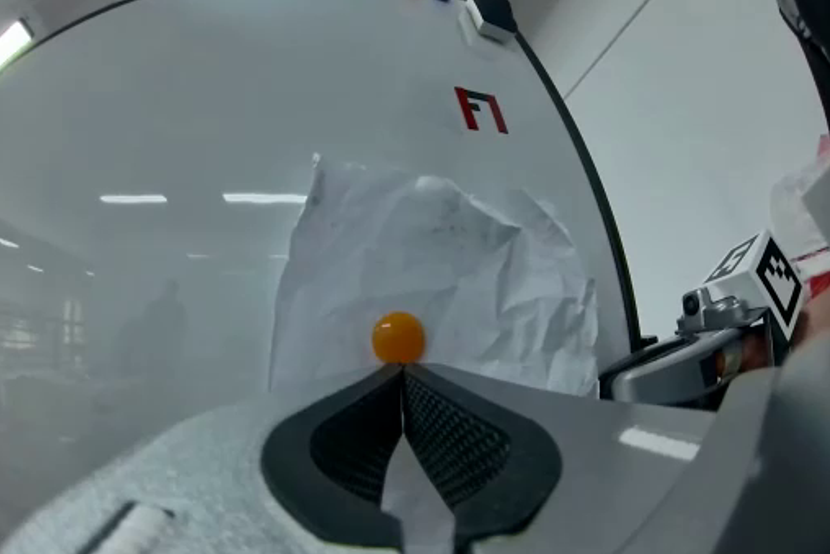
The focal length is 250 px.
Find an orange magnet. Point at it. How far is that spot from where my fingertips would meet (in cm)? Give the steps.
Where the fingertips would meet: at (418, 358), depth ≈ 11.0 cm
Orange magnet: at (397, 339), depth ≈ 13.5 cm
Ahead = object depth - fingertip depth = 13.5 - 11.0 = 2.5 cm
Right of the fingertips ≈ -1.0 cm
Down from the fingertips ≈ 0.0 cm
Straight-line distance = sqrt(ahead^2 + right^2 + down^2) = sqrt(2.5^2 + (-1.0)^2 + 0.0^2) = 2.7 cm
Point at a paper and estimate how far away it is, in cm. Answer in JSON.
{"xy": [441, 263], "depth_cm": 15.7}
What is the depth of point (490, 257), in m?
0.163
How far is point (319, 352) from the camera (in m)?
0.126
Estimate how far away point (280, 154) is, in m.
0.157
